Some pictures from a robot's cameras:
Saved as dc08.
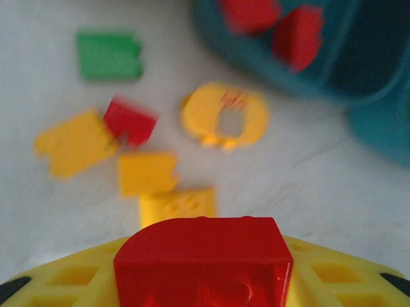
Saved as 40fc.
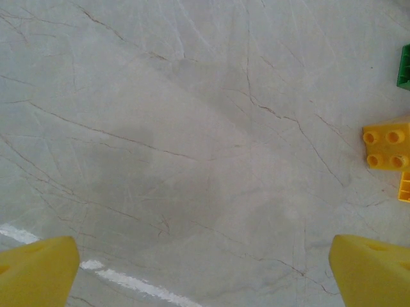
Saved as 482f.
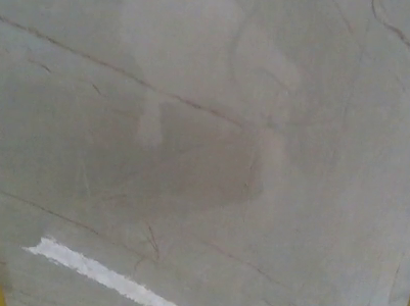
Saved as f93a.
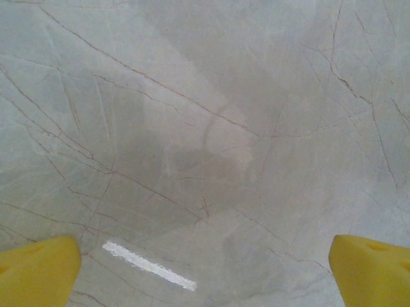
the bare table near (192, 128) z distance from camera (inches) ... 4
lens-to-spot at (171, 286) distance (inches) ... 4
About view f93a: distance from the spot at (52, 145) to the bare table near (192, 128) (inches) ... 2
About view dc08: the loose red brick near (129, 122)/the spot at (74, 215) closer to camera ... loose red brick near (129, 122)
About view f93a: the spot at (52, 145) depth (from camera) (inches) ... 3
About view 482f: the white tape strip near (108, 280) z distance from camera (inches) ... 4
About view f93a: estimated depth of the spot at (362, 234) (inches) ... 6
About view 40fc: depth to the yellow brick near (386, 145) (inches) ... 6
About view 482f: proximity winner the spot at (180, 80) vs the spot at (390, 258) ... spot at (180, 80)
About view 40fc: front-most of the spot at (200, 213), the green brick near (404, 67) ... spot at (200, 213)
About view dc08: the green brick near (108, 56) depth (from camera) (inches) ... 7
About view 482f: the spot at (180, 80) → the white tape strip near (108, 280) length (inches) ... 2
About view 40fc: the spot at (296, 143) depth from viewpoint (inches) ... 6
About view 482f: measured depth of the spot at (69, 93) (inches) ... 4
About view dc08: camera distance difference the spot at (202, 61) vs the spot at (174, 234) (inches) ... 5
